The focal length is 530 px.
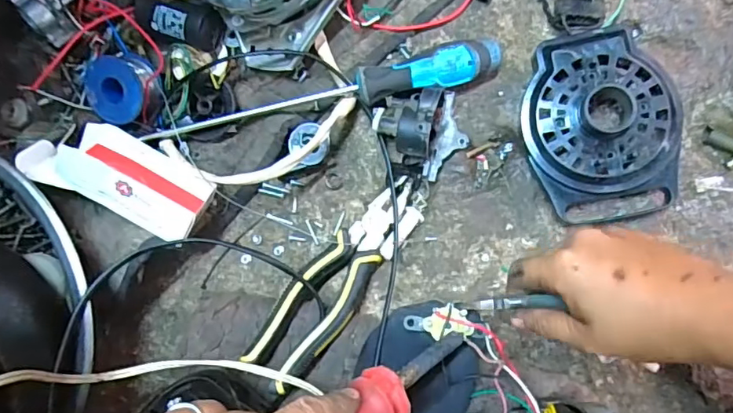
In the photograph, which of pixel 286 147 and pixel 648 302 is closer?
pixel 648 302

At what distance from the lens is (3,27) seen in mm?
452

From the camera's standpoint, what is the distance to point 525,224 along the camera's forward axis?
0.424 metres

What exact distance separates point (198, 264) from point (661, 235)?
0.383 meters

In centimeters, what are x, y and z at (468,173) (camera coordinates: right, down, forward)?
(8.3, -2.7, 43.3)

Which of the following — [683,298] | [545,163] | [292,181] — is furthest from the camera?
[292,181]

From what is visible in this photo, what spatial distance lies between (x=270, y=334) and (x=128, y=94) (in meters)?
0.223

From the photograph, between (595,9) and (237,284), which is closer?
(595,9)

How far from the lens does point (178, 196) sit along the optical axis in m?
0.402

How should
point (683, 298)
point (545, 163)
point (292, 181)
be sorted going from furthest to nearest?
point (292, 181)
point (545, 163)
point (683, 298)

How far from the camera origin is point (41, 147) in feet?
1.395

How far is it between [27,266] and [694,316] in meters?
0.434

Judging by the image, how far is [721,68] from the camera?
404 mm

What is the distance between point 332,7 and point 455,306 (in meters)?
0.240

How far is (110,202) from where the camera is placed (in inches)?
16.12

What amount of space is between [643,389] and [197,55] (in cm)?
44.2

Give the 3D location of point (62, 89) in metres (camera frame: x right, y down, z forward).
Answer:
(-0.262, -0.101, 0.456)

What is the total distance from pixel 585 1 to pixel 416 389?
12.43 inches

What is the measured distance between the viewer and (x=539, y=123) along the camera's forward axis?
15.67 inches

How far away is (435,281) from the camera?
1.420 ft

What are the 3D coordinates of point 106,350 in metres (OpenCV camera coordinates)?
(-0.234, 0.129, 0.474)

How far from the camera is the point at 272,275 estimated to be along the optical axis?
456mm
